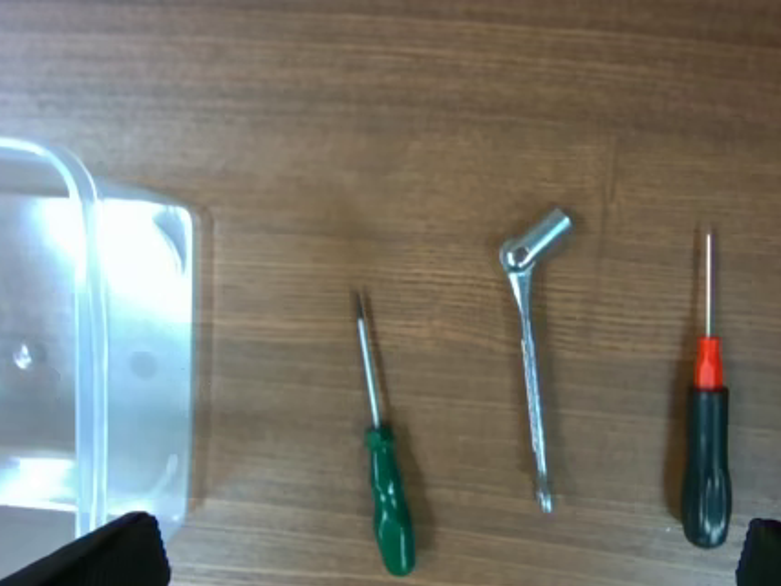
[request] How far forward is the small metal socket wrench, measured from the fingertips along where the gripper points?
A) 191 mm
B) 420 mm
[reply] A)
[request] What is the lateral distance, with direction, from the gripper tips to the green screwdriver at (392, 513)?
A) 30 mm to the left
B) 30 mm to the right
[reply] A)
[request] How much left-right adjustment before the fingers are lined up with the small metal socket wrench?
A) 30 mm to the right
B) 30 mm to the left
[reply] A)
[request] Measure the gap from the fingertips to the red-and-black screwdriver at (708, 478).
A) 421 mm
B) 214 mm
[reply] B)
[request] What's the forward offset of the green screwdriver at (392, 513) from the fingertips along the tool axis?
A) 17 mm
B) 147 mm
C) 71 mm
D) 35 mm
[reply] B)
